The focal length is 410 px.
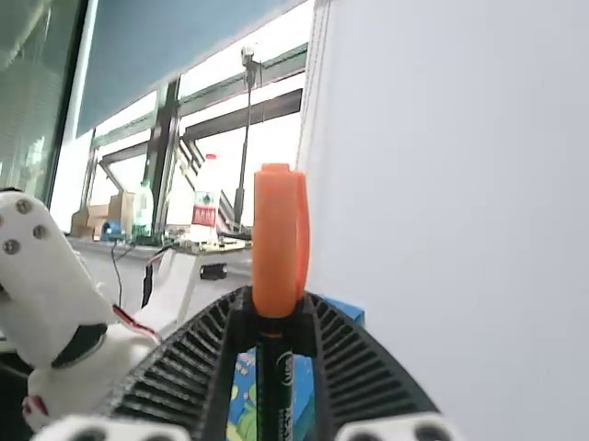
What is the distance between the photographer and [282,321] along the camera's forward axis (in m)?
0.119

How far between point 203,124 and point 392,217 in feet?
3.916

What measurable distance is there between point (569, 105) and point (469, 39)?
0.179 m

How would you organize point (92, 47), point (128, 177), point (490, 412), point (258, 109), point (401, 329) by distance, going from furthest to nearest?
point (92, 47)
point (128, 177)
point (258, 109)
point (401, 329)
point (490, 412)

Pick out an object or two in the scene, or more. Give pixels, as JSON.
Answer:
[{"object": "marker", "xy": [278, 243]}]

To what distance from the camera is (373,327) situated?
2.005 ft

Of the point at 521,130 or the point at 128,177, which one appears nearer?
the point at 521,130

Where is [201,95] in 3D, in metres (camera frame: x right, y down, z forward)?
(-0.417, -0.515, 1.693)

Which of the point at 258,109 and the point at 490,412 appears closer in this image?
the point at 490,412

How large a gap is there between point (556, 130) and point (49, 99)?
9.717ft

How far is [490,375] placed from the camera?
488 millimetres

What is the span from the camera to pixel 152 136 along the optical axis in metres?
1.972

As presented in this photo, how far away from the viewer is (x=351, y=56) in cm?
75.6

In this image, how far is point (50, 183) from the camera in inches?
103.52

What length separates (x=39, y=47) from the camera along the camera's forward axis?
2.608 meters

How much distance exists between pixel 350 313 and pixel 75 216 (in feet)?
6.016

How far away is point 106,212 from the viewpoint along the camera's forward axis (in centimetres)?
175.5

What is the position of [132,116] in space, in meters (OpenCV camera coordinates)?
(-0.919, -0.564, 2.233)
